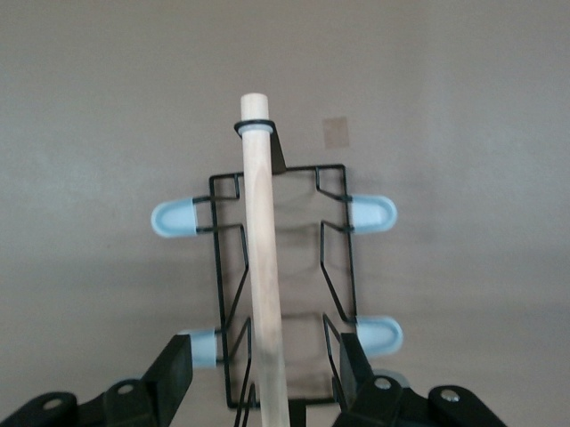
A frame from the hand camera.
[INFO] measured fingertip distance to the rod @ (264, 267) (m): 0.040
